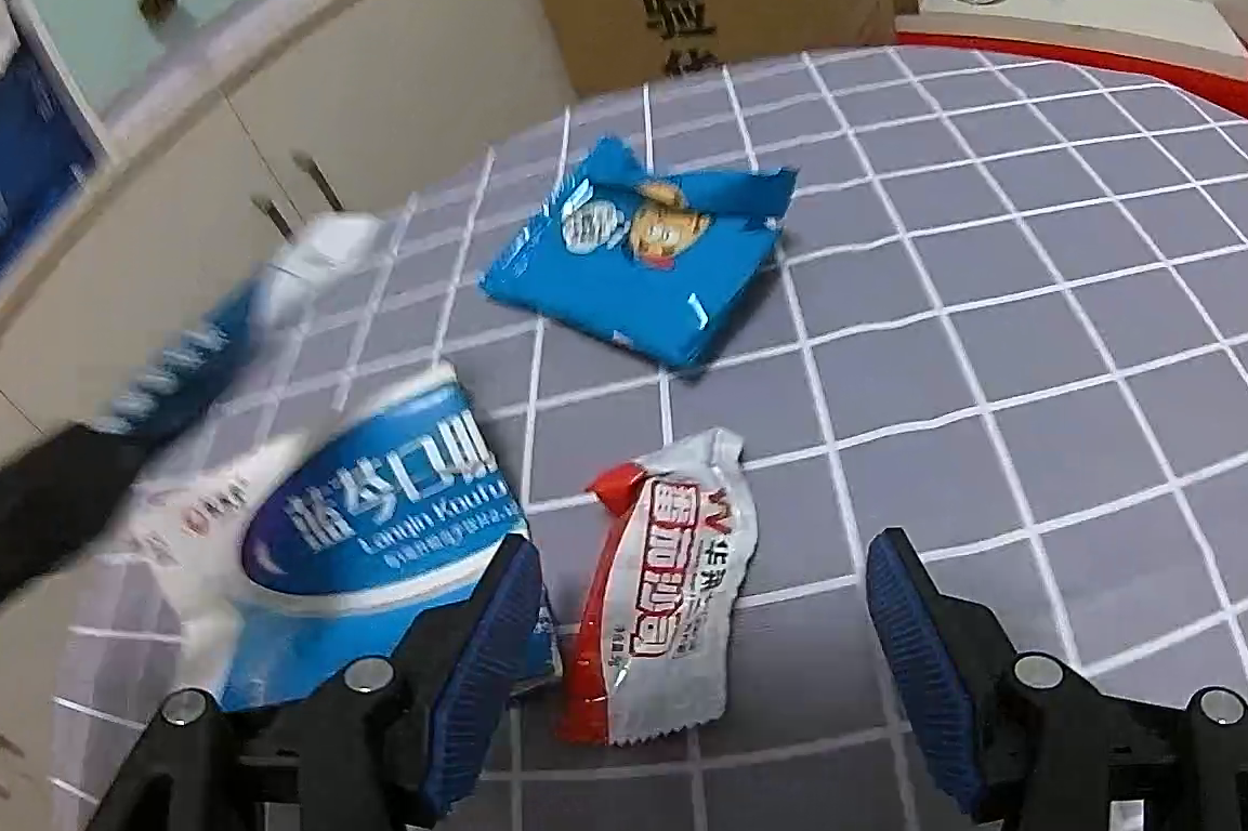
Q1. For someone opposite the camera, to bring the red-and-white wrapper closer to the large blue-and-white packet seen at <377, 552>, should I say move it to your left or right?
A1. Right.

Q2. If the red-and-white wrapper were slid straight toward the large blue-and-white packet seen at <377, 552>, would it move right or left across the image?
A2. Left.

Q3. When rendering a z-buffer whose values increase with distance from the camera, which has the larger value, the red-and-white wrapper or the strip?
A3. The strip.

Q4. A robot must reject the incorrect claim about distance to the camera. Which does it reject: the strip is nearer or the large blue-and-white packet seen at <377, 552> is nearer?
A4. The strip is nearer.

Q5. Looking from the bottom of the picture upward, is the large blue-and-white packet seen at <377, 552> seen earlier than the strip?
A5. Yes.

